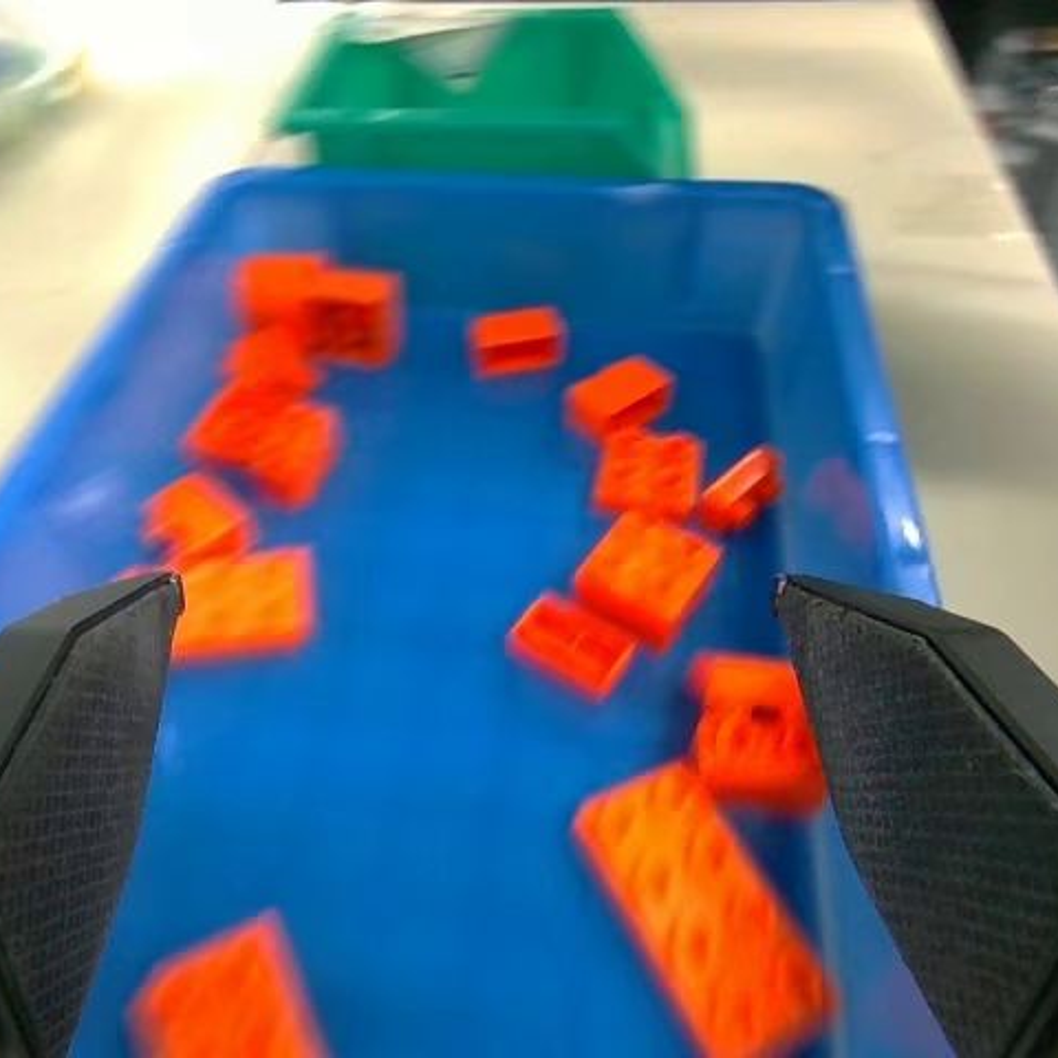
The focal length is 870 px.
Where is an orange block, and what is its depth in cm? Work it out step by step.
Location: (739, 970)
Edge pixels: (644, 951), (765, 880)
Size in the image = √((765 - 644)² + (951 - 880)²) = 140 px
Actual size ≈ 3.1 cm
Distance from the camera = focal length · actual size / size in the image = 870 · 3.1 / 140 = 19.3 cm
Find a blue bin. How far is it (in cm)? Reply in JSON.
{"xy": [382, 783], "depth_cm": 22.4}
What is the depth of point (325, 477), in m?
0.296
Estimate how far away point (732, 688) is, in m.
0.207
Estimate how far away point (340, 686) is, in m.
0.243
